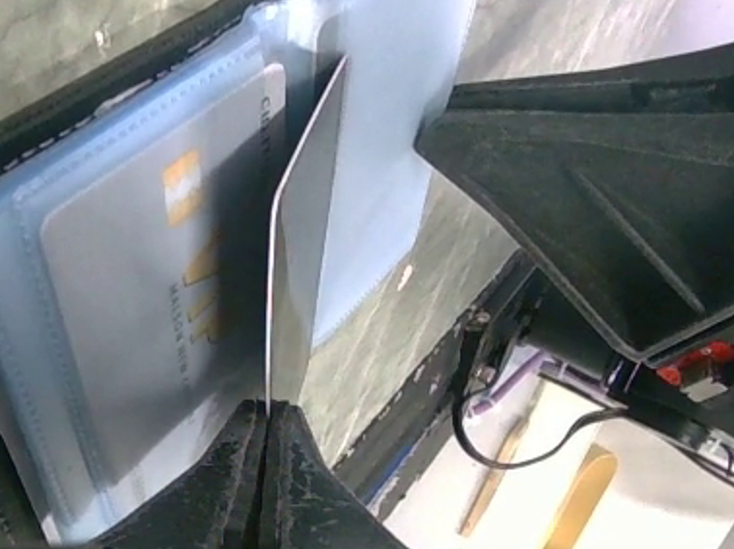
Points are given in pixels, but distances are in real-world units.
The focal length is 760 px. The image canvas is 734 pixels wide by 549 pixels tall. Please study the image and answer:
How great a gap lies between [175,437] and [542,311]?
342 mm

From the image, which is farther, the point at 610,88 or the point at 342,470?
the point at 342,470

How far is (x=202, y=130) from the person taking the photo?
11.7 cm

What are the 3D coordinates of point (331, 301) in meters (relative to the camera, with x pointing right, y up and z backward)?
(-0.009, -0.007, -0.194)

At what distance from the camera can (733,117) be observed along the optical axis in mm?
170

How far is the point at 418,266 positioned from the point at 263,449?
0.572 feet

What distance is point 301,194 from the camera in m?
0.142

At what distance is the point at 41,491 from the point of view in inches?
4.66

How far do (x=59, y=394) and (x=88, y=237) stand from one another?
0.025 metres

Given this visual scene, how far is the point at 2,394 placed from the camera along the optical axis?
10.1 cm

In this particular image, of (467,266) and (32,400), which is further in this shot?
(467,266)

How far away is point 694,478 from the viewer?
1.065 m

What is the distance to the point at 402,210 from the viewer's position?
211 millimetres

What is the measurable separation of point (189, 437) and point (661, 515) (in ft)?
3.508

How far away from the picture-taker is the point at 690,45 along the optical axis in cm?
64.4

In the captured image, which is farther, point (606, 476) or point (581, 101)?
point (606, 476)

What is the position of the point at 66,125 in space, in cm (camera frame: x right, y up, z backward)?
(-4.0, 2.0, -10.0)

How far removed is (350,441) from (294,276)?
0.157 metres

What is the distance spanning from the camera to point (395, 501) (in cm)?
40.2

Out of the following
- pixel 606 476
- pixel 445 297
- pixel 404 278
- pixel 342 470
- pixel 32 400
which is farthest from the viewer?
pixel 606 476

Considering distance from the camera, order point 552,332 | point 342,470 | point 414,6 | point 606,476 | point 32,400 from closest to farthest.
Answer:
1. point 32,400
2. point 414,6
3. point 342,470
4. point 552,332
5. point 606,476

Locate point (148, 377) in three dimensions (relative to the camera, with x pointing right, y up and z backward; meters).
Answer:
(-0.039, -0.018, -0.131)
